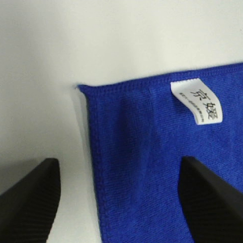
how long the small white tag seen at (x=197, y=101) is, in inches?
1.3
